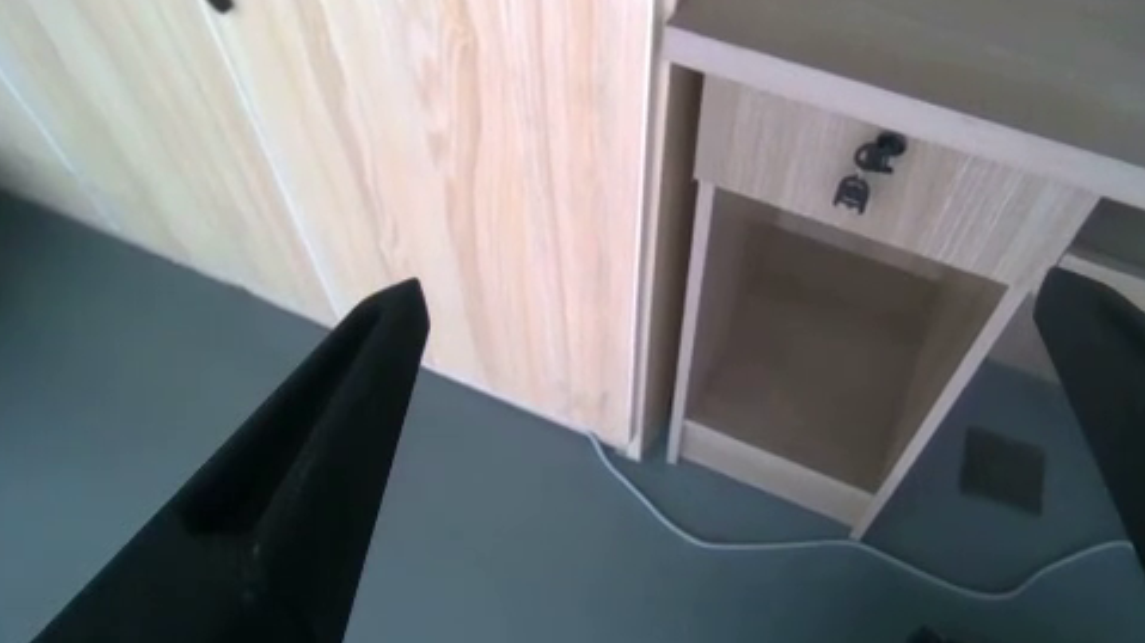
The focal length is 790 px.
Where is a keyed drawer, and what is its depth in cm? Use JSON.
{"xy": [981, 216], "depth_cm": 56.2}
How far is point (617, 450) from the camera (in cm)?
106.8
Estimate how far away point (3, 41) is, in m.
0.851
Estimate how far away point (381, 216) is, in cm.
81.8
